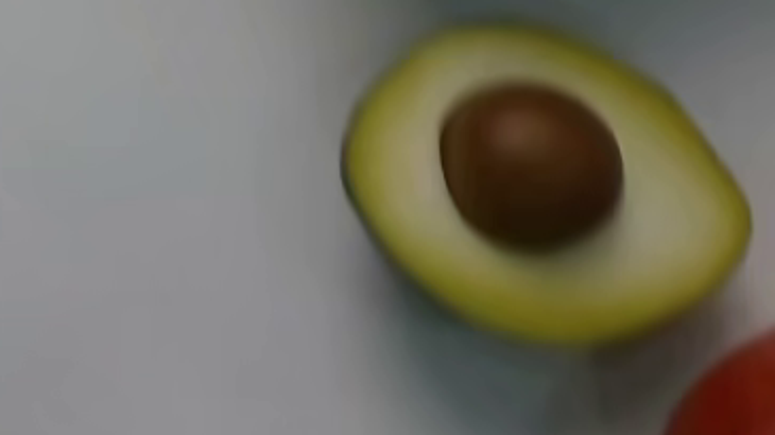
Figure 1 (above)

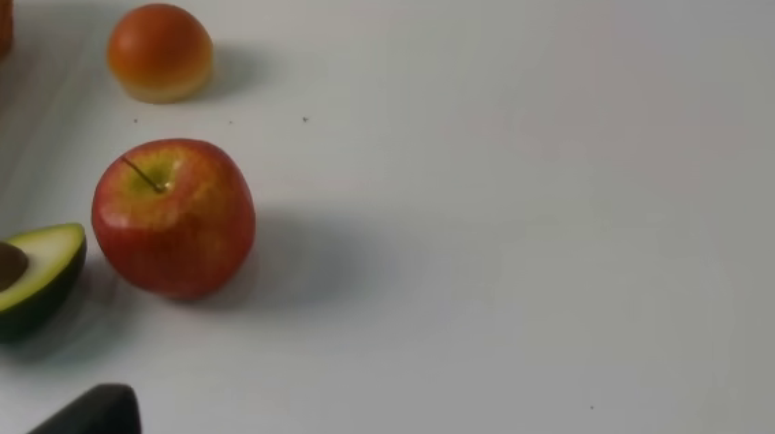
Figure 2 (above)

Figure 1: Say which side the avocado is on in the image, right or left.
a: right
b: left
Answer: a: right
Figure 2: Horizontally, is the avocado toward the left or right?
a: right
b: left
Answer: b: left
